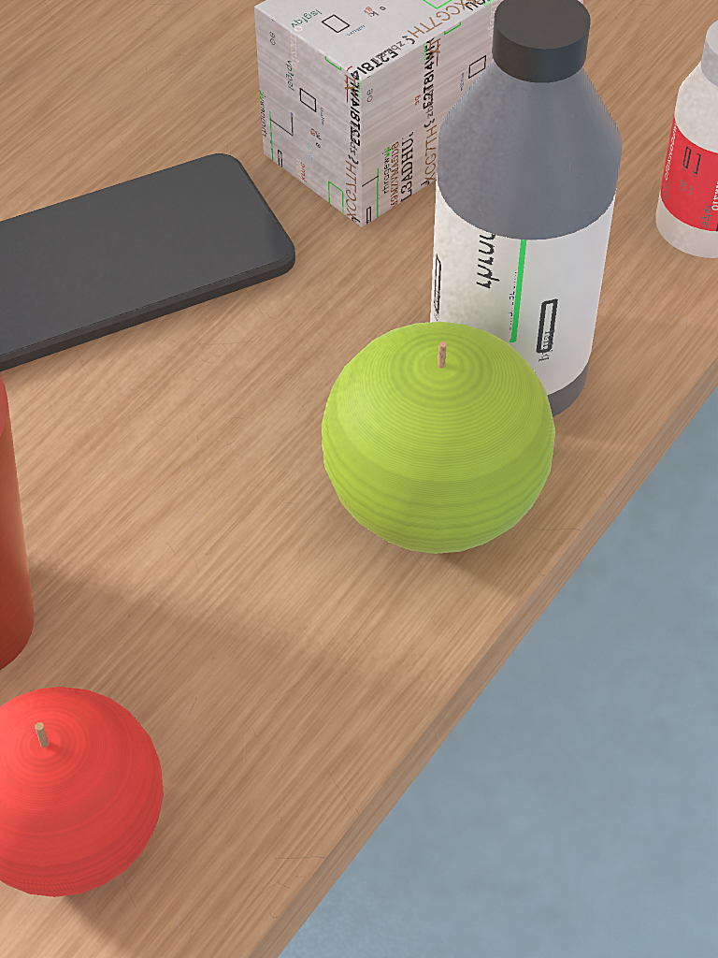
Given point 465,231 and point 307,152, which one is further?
point 307,152

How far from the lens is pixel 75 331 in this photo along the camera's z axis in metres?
0.648

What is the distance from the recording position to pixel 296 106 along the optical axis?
2.226 feet

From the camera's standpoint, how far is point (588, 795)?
4.375 ft

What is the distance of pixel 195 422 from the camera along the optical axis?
629mm

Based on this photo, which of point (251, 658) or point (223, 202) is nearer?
point (251, 658)

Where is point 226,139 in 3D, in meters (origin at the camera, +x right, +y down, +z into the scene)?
(-0.058, -0.148, 0.728)

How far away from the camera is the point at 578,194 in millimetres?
541

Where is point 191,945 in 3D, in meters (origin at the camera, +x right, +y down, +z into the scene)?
(-0.051, 0.141, 0.503)

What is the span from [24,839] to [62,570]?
0.441ft

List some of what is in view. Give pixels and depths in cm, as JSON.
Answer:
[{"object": "bottle", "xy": [528, 195], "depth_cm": 53.8}]

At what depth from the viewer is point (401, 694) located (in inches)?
21.90

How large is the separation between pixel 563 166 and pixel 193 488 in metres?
0.180

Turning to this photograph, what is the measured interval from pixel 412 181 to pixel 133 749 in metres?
0.305

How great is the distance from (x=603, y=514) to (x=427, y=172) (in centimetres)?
17.8

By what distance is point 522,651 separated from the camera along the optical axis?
4.648 feet

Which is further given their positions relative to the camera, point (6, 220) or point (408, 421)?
point (6, 220)

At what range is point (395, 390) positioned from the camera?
54.4 cm
